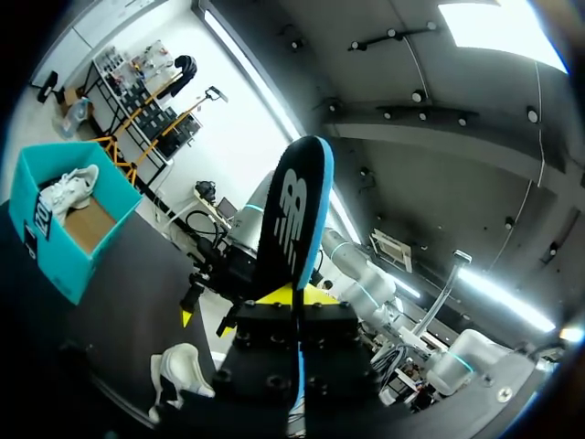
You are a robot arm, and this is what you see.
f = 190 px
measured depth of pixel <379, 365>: 24.9 inches
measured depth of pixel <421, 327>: 27.5 inches
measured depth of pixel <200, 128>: 96.3 inches
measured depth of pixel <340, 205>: 164.5 inches
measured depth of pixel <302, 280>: 4.4 inches
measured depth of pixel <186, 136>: 88.6 inches
